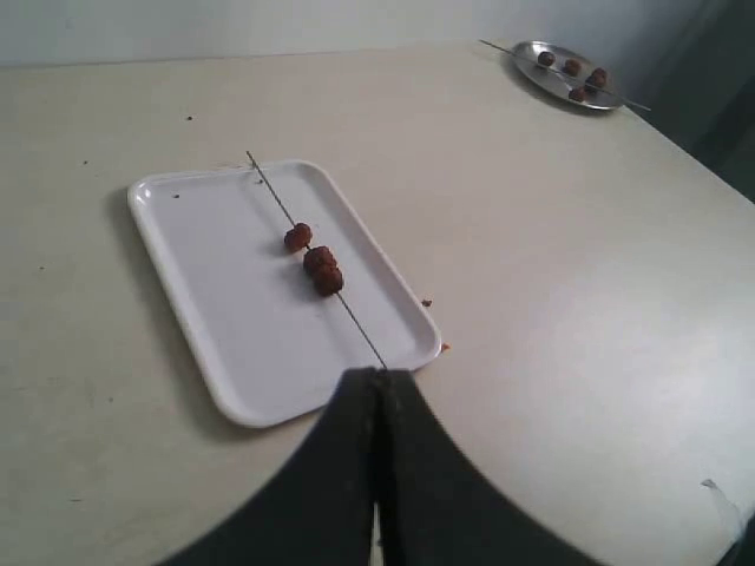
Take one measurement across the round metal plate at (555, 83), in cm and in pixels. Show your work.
Real span ≈ 19.6 cm
Edges: (513, 48), (621, 102)
Span in the image = sqrt((621 - 513)^2 + (102 - 48)^2) = 121 px
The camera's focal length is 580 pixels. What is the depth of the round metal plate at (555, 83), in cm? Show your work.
Depth = focal length * real span / span in the image = 580 * 19.6 / 121 = 94.0 cm
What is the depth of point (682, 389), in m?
0.54
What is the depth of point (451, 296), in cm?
53.8
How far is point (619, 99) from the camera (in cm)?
95.0
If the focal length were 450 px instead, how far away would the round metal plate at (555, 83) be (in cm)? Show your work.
Depth = focal length * real span / span in the image = 450 * 19.6 / 121 = 72.9 cm
